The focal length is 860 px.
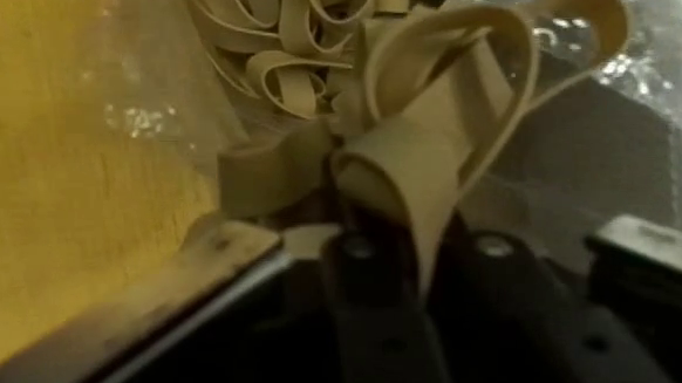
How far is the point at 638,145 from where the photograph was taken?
0.311 m

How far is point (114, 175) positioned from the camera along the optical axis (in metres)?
0.444

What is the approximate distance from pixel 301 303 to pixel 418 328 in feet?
0.084

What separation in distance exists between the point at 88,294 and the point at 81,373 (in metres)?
0.397

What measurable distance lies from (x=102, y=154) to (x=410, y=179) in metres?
0.330

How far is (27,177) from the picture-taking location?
1.442 feet

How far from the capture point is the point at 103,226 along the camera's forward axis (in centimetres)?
45.8

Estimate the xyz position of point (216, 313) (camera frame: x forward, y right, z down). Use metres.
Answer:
(0.112, -0.016, 0.016)

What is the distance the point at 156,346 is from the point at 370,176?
5.1 cm

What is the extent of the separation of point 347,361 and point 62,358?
33mm

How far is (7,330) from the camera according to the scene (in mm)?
482

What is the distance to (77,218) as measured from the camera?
17.87 inches

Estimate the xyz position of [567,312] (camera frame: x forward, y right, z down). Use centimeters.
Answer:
(11.1, 2.7, 1.5)

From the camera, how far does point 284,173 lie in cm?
16.9

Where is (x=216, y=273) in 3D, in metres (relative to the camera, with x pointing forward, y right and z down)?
(0.120, -0.018, 0.011)

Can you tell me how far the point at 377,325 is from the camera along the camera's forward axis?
0.350 ft

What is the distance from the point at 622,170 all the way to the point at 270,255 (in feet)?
0.752

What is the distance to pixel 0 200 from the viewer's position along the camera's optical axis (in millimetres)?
444
